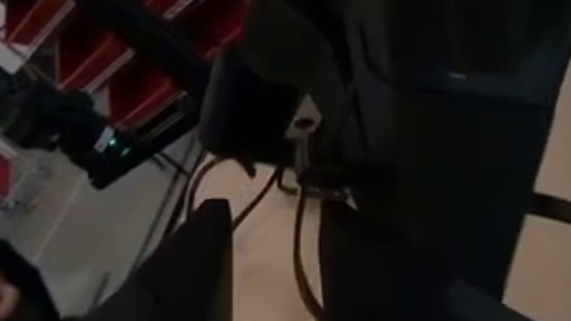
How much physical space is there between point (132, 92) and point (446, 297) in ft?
8.561

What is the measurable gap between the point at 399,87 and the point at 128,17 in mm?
506

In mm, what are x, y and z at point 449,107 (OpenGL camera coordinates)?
(29, 10, -115)

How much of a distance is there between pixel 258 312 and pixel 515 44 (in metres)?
0.269

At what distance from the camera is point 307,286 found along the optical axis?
0.337 metres

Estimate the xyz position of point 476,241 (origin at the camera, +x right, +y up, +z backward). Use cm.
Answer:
(3.3, -1.4, -11.5)

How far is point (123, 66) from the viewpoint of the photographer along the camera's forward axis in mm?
2459

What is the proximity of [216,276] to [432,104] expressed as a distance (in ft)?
0.191

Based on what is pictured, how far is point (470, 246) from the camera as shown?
114 mm

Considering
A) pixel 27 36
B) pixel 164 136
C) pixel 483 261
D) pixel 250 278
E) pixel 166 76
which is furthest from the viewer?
pixel 27 36

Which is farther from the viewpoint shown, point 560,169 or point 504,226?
point 560,169

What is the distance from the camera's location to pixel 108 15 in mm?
571

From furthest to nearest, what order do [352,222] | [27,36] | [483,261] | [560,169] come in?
[27,36]
[560,169]
[483,261]
[352,222]

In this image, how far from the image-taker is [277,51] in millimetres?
153

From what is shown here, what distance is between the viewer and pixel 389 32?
11.3 centimetres

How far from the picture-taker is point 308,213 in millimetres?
381

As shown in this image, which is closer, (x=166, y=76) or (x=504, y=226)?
(x=504, y=226)

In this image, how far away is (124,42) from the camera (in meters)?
0.586

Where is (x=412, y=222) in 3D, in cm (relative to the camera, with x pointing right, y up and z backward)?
(2.2, -1.1, -11.2)

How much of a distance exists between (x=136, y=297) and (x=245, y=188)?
39.0cm

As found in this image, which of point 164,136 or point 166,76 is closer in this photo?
point 166,76

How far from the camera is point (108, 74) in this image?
247.8 centimetres

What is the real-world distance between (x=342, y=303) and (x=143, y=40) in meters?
0.528
